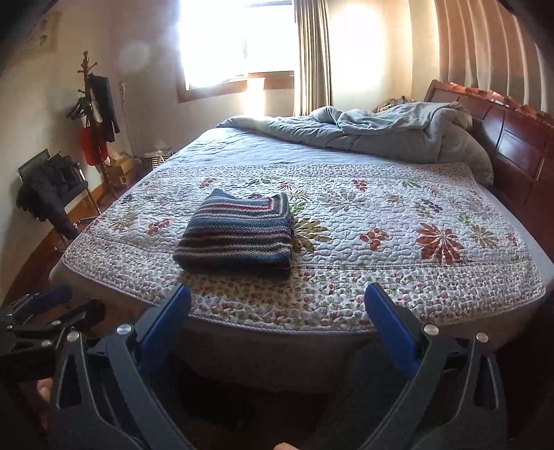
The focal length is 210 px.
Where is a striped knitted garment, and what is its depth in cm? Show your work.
Location: (239, 234)
Endpoints: (185, 228), (293, 236)
Span in pixels = √((293 − 185)² + (236 − 228)²) = 108 px
True span ≈ 23.7 cm
Depth = focal length × true span ÷ span in pixels = 210 × 23.7 ÷ 108 = 46.1 cm
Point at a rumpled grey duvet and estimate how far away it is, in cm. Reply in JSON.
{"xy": [381, 128], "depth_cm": 94.4}
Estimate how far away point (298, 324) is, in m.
0.324
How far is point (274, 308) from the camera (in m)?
0.351
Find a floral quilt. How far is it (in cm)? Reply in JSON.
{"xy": [381, 225], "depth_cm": 52.0}
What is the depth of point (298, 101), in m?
1.813
